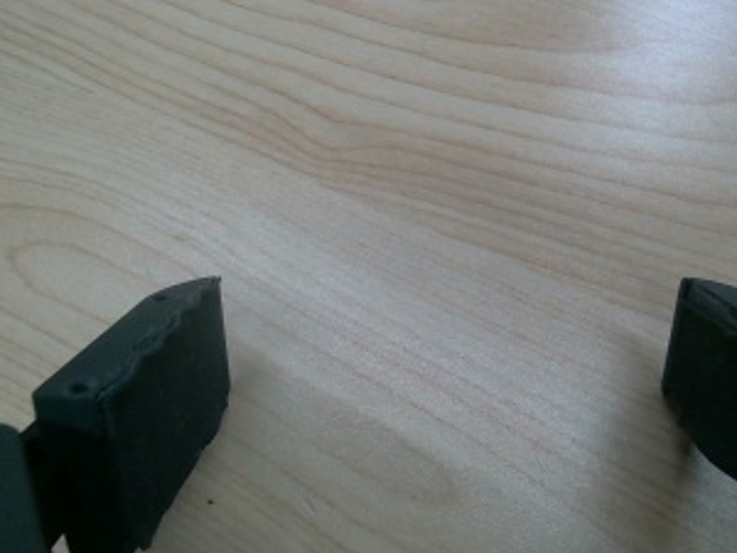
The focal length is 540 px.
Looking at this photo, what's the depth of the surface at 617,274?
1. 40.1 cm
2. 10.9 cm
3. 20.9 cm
2.

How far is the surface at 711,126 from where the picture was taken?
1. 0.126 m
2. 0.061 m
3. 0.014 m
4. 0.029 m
1.

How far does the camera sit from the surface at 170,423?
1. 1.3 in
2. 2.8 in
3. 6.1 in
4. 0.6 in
2.

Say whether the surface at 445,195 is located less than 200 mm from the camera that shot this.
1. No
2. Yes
2.

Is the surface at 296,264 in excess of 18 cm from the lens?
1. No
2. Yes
1.

